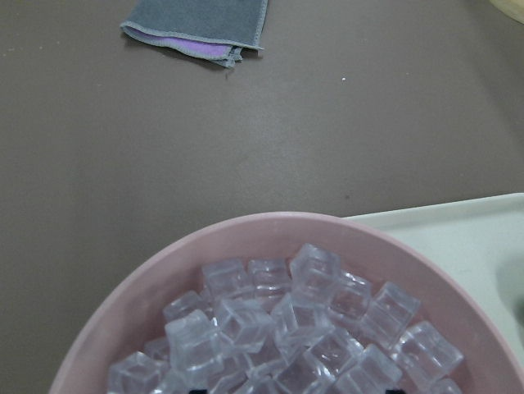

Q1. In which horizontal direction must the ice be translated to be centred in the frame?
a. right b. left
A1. b

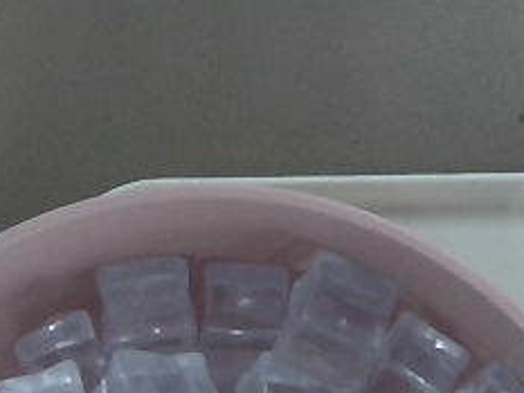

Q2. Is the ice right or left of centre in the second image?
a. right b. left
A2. b

